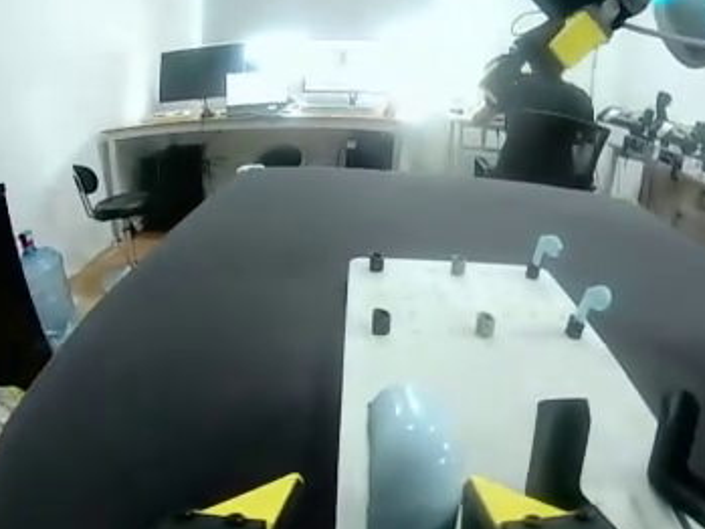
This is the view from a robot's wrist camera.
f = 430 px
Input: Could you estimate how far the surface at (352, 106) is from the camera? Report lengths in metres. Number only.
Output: 2.23
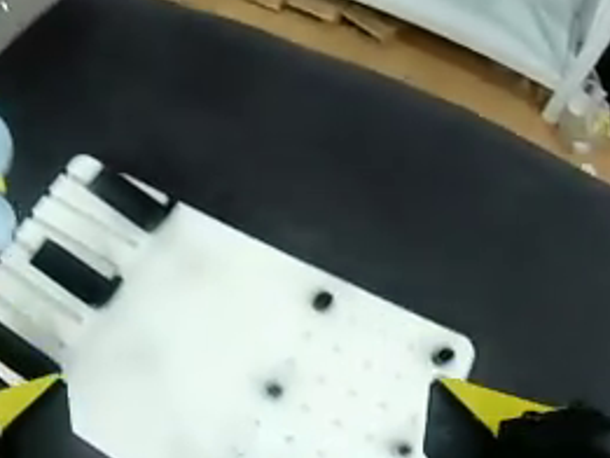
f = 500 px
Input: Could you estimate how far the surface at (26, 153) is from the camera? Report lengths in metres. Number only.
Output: 0.33
